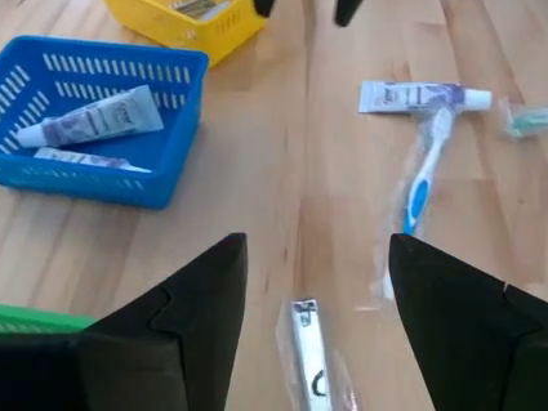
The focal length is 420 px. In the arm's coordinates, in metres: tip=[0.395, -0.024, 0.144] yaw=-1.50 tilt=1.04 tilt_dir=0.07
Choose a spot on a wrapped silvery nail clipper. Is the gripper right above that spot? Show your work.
Wrapped silvery nail clipper: at (307, 358)
Where the gripper would land: (304, 390)
Offset right in the picture ≈ 0.002 m
Offset up in the picture ≈ 0.016 m
Picture right, in the arm's axes = (cos(yaw), sin(yaw)) = (cos(-1.50), sin(-1.50)) = (0.071, -0.997)
Picture up, in the arm's axes = (-sin(yaw), cos(yaw)) = (0.997, 0.071)
Move = offset right * picture right + offset up * picture up = 0.002 * (0.071, -0.997) + 0.016 * (0.997, 0.071) = (0.016, -0.001) m
Target = tip + move = (0.395, -0.024) + (0.016, -0.001) = (0.411, -0.025) m
Length of the move = sqrt(0.016^2 + (-0.001)^2) = 0.016 m
Lined up (within 0.02 m)? 0.016 < 0.02, so yes
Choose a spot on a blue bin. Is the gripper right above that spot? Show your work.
Blue bin: at (9, 159)
Where the gripper would land: (304, 390)
Offset right in the picture ≈ -0.172 m
Offset up in the picture ≈ 0.112 m
Picture right, in the arm's axes = (cos(yaw), sin(yaw)) = (cos(-1.50), sin(-1.50)) = (0.071, -0.997)
Picture up, in the arm's axes = (-sin(yaw), cos(yaw)) = (0.997, 0.071)
Move = offset right * picture right + offset up * picture up = -0.172 * (0.071, -0.997) + 0.112 * (0.997, 0.071) = (0.099, 0.179) m
Target = tip + move = (0.395, -0.024) + (0.099, 0.179) = (0.494, 0.155) m
Length of the move = sqrt(0.099^2 + 0.179^2) = 0.205 m
Lined up (within 0.02 m)? 0.205 >= 0.02, so no
